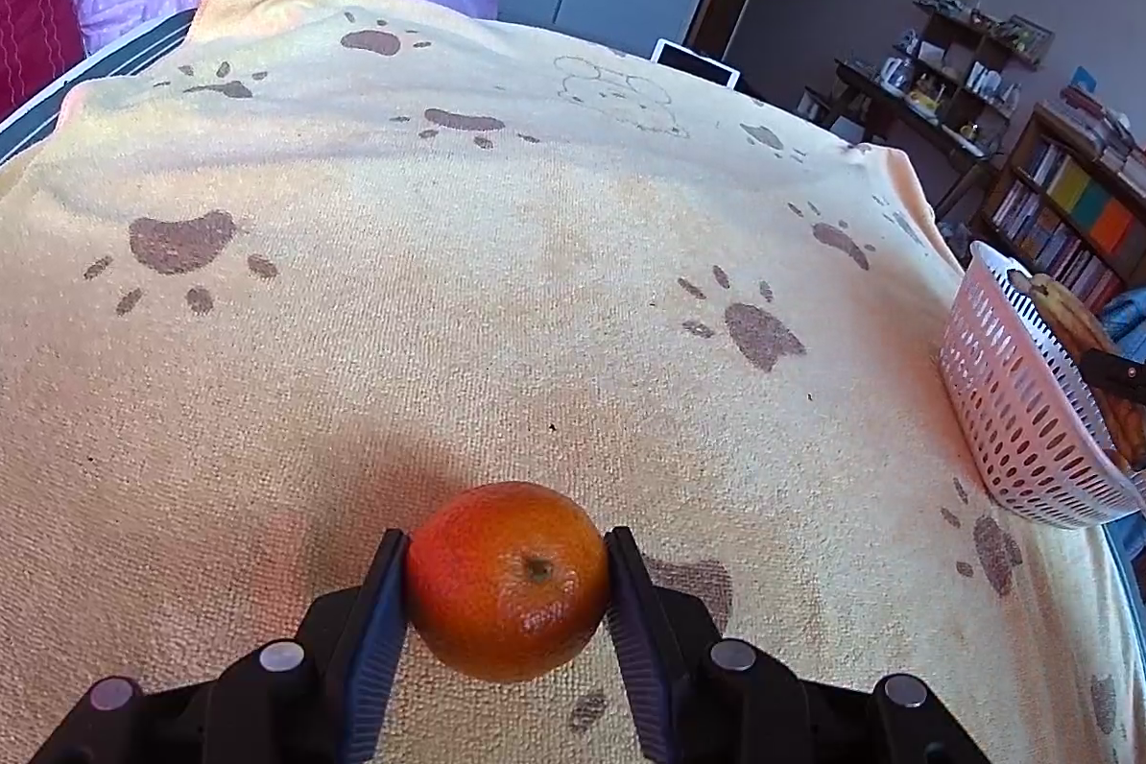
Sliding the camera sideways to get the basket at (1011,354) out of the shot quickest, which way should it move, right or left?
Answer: left
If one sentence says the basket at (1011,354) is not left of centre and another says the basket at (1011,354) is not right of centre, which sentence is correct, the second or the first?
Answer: the first
